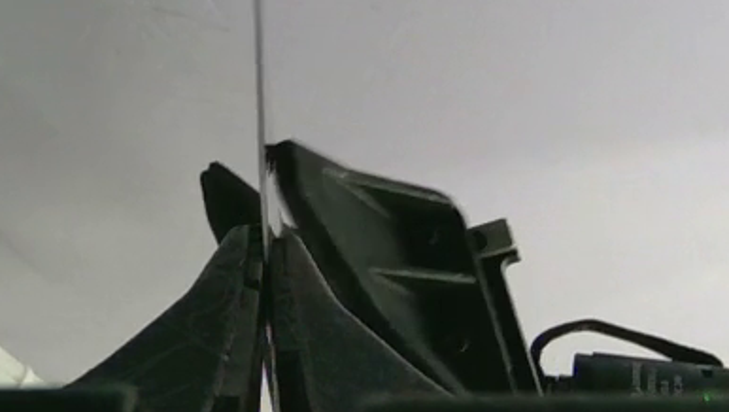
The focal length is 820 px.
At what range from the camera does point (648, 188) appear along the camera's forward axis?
0.779 meters

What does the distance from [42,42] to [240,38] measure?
16.5 cm

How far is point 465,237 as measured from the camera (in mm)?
230

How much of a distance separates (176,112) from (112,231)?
12.8 cm

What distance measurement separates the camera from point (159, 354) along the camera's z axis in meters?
0.086

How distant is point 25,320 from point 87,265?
8.4cm

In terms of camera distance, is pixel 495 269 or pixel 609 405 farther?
pixel 495 269

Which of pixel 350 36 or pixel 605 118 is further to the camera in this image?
pixel 605 118

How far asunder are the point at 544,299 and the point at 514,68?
0.230 m

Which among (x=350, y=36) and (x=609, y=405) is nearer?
(x=609, y=405)

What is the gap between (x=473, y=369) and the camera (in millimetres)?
218

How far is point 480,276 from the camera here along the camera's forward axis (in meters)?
0.227

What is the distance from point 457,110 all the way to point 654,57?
177mm

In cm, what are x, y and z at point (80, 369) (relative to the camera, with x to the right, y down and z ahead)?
(-27.4, 15.7, 77.3)

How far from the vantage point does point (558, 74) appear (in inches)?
28.66

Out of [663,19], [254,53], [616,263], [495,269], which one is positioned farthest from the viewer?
[616,263]

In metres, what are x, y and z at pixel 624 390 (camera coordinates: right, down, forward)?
(0.085, 0.061, 0.286)

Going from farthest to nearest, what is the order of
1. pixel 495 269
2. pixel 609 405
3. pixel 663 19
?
pixel 663 19 > pixel 495 269 > pixel 609 405

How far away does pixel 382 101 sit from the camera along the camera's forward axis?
713 millimetres

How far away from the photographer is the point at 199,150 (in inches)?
27.72

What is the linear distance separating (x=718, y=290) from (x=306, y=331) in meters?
0.811

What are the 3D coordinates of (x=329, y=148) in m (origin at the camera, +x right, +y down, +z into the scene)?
(-0.032, -0.051, 0.720)

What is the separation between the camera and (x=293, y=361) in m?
0.086
